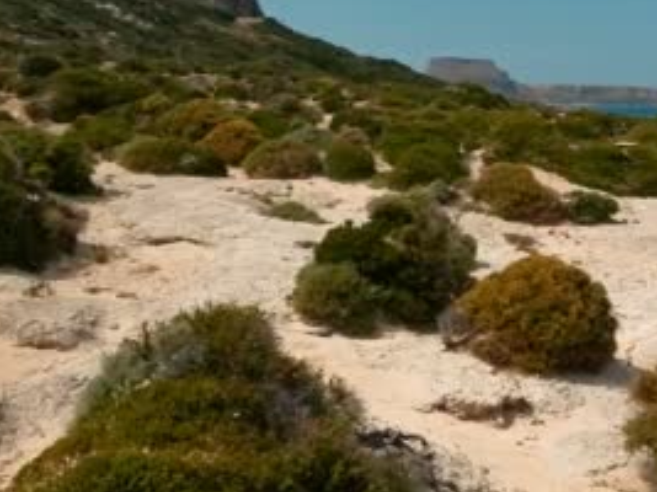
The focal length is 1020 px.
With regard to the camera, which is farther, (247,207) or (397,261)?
(247,207)

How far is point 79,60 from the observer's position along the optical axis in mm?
42441

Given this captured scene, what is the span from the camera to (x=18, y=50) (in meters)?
43.7

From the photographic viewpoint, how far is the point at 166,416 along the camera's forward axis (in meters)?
7.32

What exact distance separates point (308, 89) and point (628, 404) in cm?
3219

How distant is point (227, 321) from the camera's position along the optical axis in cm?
898

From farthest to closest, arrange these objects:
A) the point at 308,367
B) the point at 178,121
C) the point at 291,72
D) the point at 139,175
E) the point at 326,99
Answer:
the point at 291,72 → the point at 326,99 → the point at 178,121 → the point at 139,175 → the point at 308,367

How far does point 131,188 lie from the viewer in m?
20.6

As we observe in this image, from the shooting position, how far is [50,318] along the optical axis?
1137 centimetres

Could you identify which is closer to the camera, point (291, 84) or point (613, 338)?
point (613, 338)

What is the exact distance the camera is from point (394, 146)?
84.3ft

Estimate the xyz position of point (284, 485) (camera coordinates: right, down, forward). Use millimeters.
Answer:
(-279, 1522, 6429)

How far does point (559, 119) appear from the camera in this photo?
3845cm

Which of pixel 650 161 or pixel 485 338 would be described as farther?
pixel 650 161

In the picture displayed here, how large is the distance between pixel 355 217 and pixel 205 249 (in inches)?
167

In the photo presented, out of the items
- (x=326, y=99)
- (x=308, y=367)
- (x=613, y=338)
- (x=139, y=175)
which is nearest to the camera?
(x=308, y=367)

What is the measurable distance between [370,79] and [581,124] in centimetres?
3591

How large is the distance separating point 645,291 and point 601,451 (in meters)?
6.04

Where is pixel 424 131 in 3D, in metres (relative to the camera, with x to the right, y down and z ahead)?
(2.59, -3.07, 27.49)

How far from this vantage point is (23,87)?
109 ft

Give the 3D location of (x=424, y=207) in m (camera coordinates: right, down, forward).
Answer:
(1.39, -0.55, 14.75)

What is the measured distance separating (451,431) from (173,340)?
2747mm

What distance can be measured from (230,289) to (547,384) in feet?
15.3
